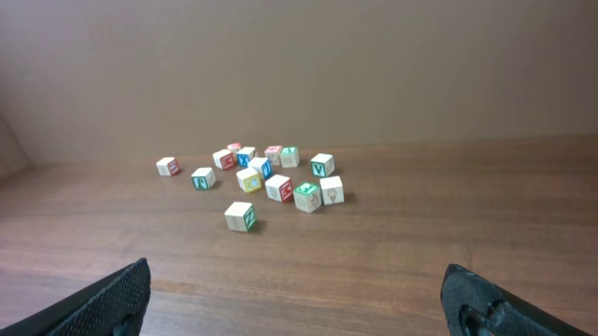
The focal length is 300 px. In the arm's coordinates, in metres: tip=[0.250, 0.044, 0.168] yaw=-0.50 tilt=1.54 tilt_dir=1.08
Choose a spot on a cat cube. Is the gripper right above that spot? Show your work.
Cat cube: pixel (306, 194)
Spot straight below the gripper: below the image
Gap right in the image: about -0.014 m
Gap up in the image: about 0.298 m
Image right, in the arm's axes = (cos(yaw), sin(yaw)) = (cos(-0.50), sin(-0.50)) = (0.878, -0.479)
Image up, in the arm's axes = (-sin(yaw), cos(yaw)) = (0.479, 0.878)
Move = gap right * image right + gap up * image up = -0.014 * (0.878, -0.479) + 0.298 * (0.479, 0.878) = (0.130, 0.268) m
Goal = tip + move = (0.250, 0.044) + (0.130, 0.268) = (0.380, 0.312) m
Distance to move = sqrt(0.130^2 + 0.268^2) = 0.298 m
Lined up (within 0.02 m)? 0.298 >= 0.02, so no
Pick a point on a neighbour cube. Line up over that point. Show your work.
Neighbour cube: pixel (248, 176)
Spot straight below the gripper: below the image
Gap right in the image: about -0.112 m
Gap up in the image: about 0.383 m
Image right, in the arm's axes = (cos(yaw), sin(yaw)) = (cos(-0.50), sin(-0.50)) = (0.878, -0.479)
Image up, in the arm's axes = (-sin(yaw), cos(yaw)) = (0.479, 0.878)
Move = gap right * image right + gap up * image up = -0.112 * (0.878, -0.479) + 0.383 * (0.479, 0.878) = (0.085, 0.390) m
Goal = tip + move = (0.250, 0.044) + (0.085, 0.390) = (0.335, 0.434) m
Distance to move = sqrt(0.085^2 + 0.390^2) = 0.399 m
Already lined up (within 0.02 m)? 0.399 >= 0.02, so no
